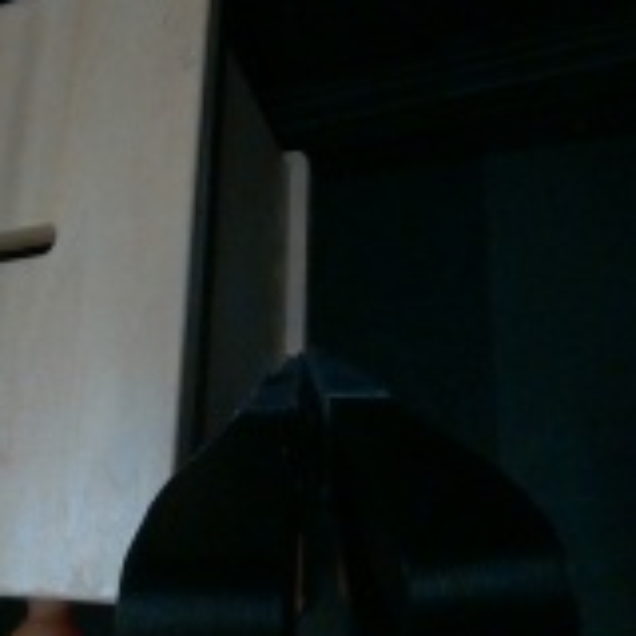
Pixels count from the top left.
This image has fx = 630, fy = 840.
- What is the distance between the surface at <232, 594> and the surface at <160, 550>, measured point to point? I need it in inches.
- It's about 0.4in.
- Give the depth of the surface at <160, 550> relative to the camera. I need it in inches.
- The surface at <160, 550> sits about 2.9in away.
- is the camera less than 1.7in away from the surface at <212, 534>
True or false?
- False.
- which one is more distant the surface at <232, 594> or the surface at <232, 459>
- The surface at <232, 459>, it's more distant.
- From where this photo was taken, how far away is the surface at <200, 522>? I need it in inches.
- About 3.1in.
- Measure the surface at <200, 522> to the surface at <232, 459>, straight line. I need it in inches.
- Roughly 0.6in in a straight line.
